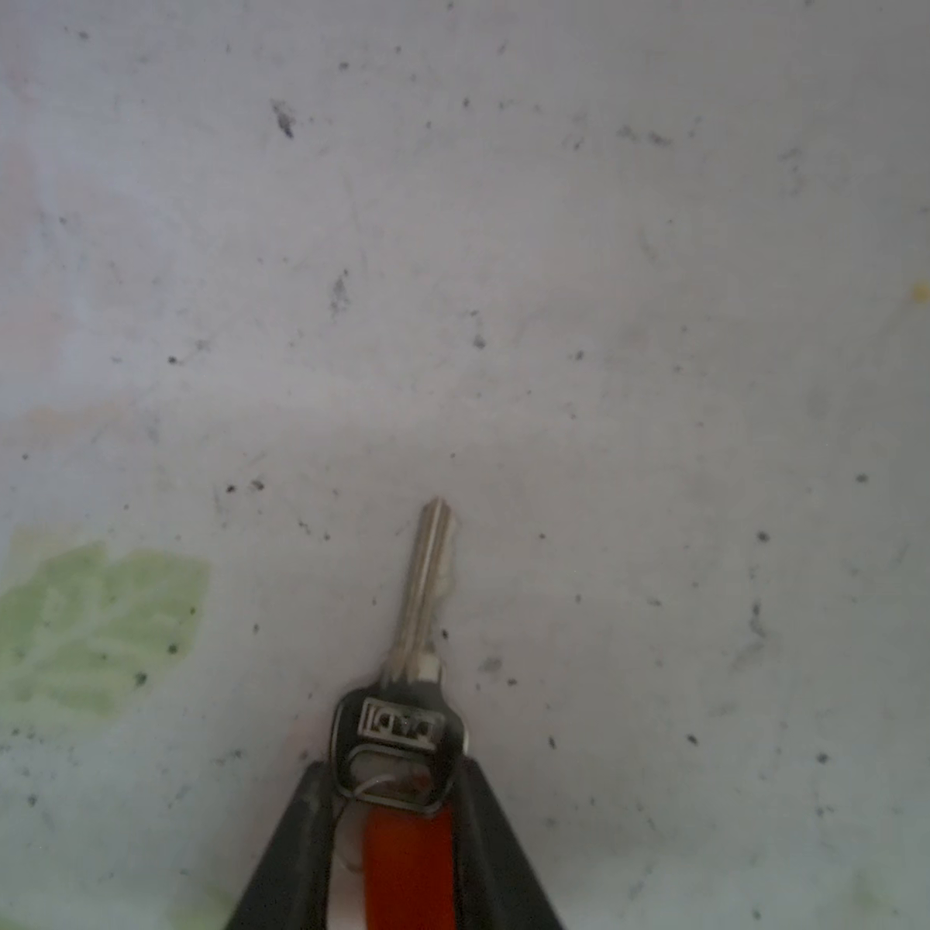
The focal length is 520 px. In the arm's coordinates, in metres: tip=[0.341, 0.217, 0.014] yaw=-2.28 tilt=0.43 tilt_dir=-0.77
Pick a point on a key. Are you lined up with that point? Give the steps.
Key: pixel (397, 744)
Where the gripper would land: (384, 786)
Error right in the picture ≈ 0.003 m
Error up in the picture ≈ 0.008 m
Picture right, in the arm's axes = (cos(yaw), sin(yaw)) = (cos(-2.28), sin(-2.28)) = (-0.651, -0.759)
Picture up, in the arm's axes = (-sin(yaw), cos(yaw)) = (0.759, -0.651)
Move = error right × picture right + error up × picture up = 0.003 × (-0.651, -0.759) + 0.008 × (0.759, -0.651) = (0.004, -0.007) m
Target = tip + move = (0.341, 0.217) + (0.004, -0.007) = (0.345, 0.210) m
Distance to move = √(0.004² + (-0.007)²) = 0.008 m
Lined up (within 0.02 m)? 0.008 < 0.02, so yes
